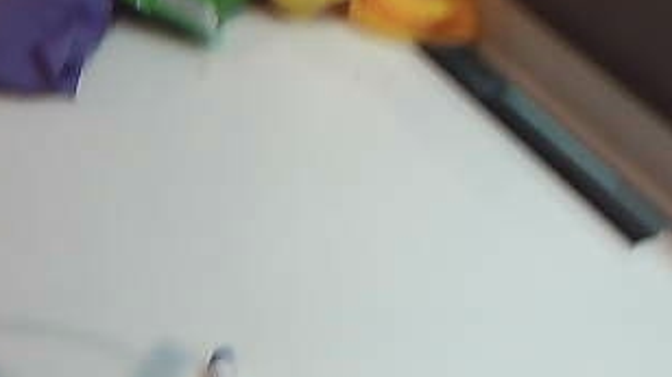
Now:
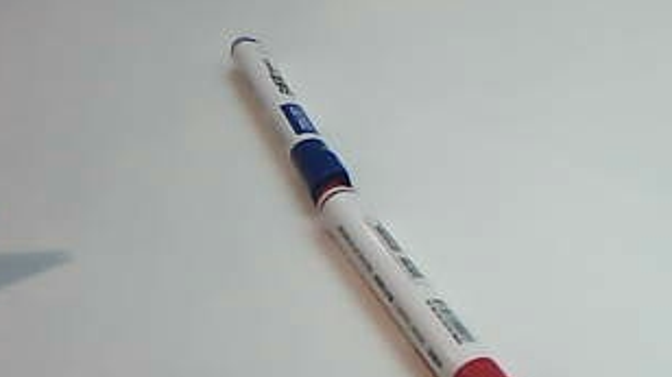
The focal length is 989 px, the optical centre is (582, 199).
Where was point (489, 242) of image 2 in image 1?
out of view
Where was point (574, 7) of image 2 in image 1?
out of view
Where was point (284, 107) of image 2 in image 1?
out of view
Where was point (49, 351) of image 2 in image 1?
out of view
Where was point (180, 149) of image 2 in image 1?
out of view
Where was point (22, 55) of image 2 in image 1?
[50, 262]
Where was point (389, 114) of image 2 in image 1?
out of view
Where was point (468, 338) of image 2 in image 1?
out of view
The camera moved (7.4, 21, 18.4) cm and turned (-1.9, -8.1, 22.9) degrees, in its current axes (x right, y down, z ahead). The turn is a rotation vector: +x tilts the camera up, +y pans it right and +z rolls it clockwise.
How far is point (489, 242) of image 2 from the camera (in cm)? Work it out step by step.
In image 1: out of view, so can't triangulate
Depth ≈ 33.7 cm
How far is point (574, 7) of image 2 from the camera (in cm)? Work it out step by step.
In image 1: out of view, so can't triangulate
Depth ≈ 47.7 cm
